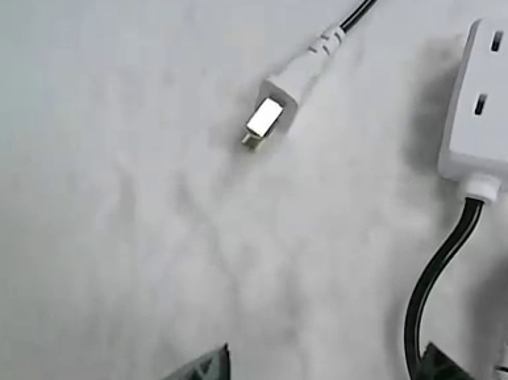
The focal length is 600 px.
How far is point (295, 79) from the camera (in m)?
0.167
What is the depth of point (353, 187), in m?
0.173
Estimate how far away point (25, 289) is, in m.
0.180
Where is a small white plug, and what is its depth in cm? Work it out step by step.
Pixel: (286, 88)
Endpoints: (248, 148), (318, 37)
Apparent span = sqrt((318 - 248)^2 + (148 - 37)^2) = 131 px
True span: about 3.9 cm
Distance = focal length * true span / apparent span = 600 * 3.9 / 131 = 17.9 cm
